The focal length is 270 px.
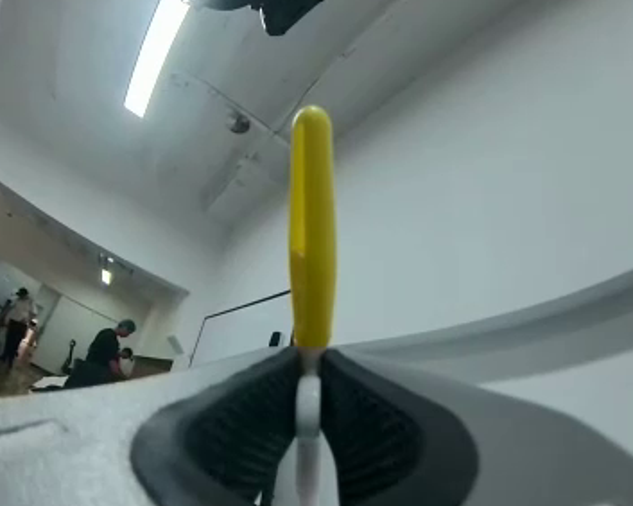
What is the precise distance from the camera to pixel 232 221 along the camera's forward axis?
133.27 inches

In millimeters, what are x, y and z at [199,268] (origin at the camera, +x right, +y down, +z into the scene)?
(-1395, 205, 3112)

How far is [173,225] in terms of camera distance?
301.0cm

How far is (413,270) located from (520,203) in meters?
0.477

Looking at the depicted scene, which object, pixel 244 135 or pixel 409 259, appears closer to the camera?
pixel 409 259

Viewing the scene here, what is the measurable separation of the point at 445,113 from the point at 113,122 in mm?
3175

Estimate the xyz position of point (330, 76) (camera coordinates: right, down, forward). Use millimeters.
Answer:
(111, -1316, 1755)

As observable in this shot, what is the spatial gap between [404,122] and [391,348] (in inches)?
52.37

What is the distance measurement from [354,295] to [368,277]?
10.9 centimetres

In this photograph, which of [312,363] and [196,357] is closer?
[312,363]

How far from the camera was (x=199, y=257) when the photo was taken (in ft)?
10.301

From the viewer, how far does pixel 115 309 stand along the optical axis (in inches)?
195.60

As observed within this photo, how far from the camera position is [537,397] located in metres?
0.665

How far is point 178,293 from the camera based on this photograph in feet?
11.130

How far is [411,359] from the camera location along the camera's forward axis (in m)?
1.085

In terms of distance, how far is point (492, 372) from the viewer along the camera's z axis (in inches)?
32.12

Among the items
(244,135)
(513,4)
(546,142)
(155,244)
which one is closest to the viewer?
(546,142)
